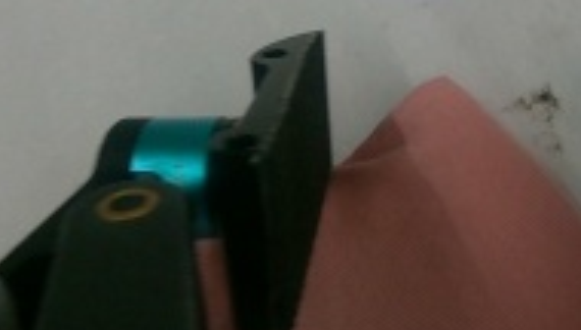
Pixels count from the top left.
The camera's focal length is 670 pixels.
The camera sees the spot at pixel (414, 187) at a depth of 96 millimetres.
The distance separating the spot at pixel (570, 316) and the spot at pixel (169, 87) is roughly 90 millimetres.
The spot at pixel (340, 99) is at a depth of 128 millimetres.
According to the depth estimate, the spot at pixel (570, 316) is 85 millimetres from the camera.
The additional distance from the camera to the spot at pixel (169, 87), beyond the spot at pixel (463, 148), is 41 millimetres.
